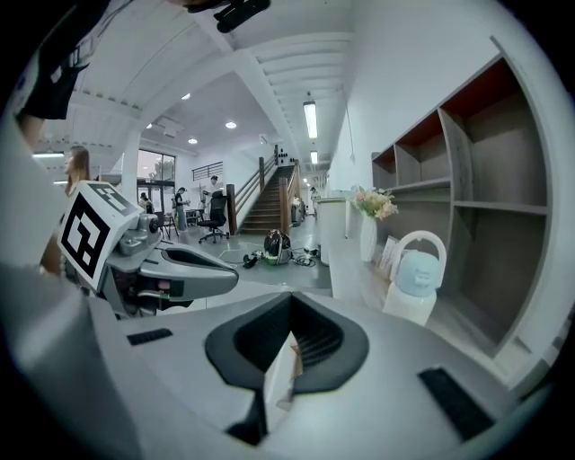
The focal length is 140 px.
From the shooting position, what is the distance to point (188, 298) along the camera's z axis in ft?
0.331

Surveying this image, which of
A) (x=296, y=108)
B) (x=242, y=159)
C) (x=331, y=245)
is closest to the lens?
(x=331, y=245)

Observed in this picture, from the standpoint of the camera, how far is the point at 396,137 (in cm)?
62.1

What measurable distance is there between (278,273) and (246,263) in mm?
427

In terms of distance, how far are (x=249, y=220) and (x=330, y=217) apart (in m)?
2.779

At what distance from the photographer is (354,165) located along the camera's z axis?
166.7 cm

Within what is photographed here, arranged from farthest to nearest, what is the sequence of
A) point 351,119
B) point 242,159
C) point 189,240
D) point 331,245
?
point 242,159, point 189,240, point 351,119, point 331,245

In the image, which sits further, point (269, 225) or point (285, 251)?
point (269, 225)

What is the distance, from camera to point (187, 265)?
112 mm

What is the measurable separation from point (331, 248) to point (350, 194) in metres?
0.868

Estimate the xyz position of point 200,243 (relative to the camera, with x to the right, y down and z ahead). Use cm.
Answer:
(-192.6, 40.4, 255.4)

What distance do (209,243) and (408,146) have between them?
316.7 centimetres

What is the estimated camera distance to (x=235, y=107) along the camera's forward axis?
244.7 cm

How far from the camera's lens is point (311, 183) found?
4.640 m

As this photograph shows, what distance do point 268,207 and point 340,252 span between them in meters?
3.227

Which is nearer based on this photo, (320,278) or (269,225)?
(320,278)

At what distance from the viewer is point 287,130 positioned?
9.100ft

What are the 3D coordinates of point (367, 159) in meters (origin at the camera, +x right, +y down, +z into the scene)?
(0.751, -0.657, 1.194)

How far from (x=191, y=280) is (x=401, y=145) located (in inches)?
32.10

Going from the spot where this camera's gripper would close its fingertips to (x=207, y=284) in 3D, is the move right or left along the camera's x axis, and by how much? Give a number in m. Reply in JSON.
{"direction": "left", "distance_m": 0.075}

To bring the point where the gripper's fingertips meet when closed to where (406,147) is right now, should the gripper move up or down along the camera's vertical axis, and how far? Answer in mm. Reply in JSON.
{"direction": "up", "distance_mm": 411}

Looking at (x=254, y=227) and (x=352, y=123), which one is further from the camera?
(x=254, y=227)

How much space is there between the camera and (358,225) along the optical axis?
1606 millimetres

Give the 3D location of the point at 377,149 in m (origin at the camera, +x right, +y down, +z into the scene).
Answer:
(0.695, -0.611, 0.919)

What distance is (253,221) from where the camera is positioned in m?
3.616

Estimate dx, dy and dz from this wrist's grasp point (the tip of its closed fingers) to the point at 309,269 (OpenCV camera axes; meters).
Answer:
(0.202, 0.442, 1.370)

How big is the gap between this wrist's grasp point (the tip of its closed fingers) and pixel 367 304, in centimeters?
33.5
